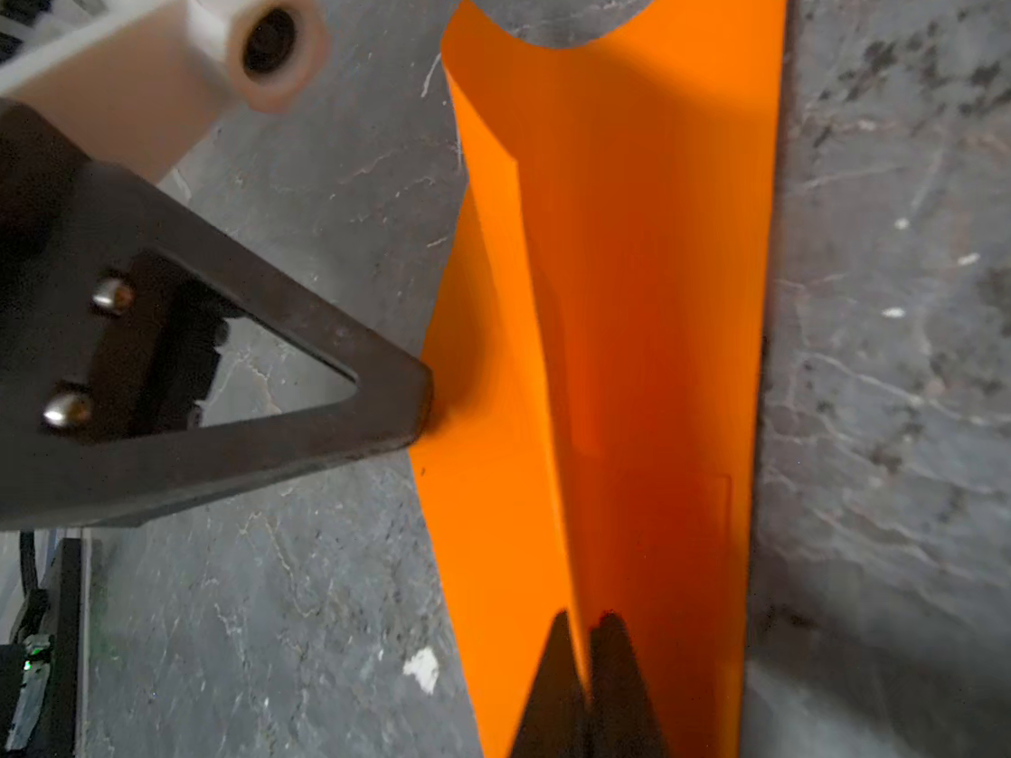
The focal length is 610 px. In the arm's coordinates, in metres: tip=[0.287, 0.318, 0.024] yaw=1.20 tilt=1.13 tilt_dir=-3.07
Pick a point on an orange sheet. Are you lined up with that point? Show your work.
Orange sheet: pixel (583, 459)
Where the gripper would land, going straight down: (635, 640)
Error right in the image ≈ -0.007 m
Error up in the image ≈ 0.029 m
Image right, in the arm's axes = (cos(yaw), sin(yaw)) = (cos(1.20), sin(1.20)) = (0.362, 0.932)
Image up, in the arm's axes = (-sin(yaw), cos(yaw)) = (-0.932, 0.362)
Move = error right × image right + error up × image up = -0.007 × (0.362, 0.932) + 0.029 × (-0.932, 0.362) = (-0.030, 0.004) m
Target = tip + move = (0.287, 0.318) + (-0.030, 0.004) = (0.257, 0.322) m
Distance to move = √((-0.030)² + 0.004²) = 0.030 m
Lined up (within 0.02 m)? 0.030 ≥ 0.02, so no
